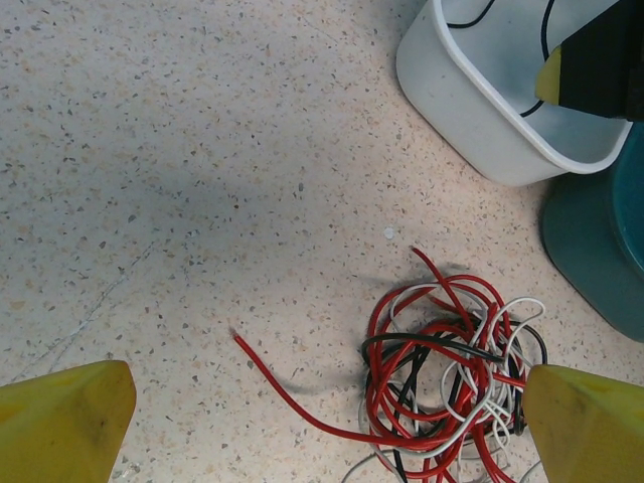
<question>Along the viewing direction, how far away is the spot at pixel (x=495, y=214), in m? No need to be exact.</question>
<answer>About 0.29 m.</answer>
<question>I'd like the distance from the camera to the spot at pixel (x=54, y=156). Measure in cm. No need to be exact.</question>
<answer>About 19 cm.</answer>
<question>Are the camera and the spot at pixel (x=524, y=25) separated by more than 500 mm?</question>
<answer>No.</answer>
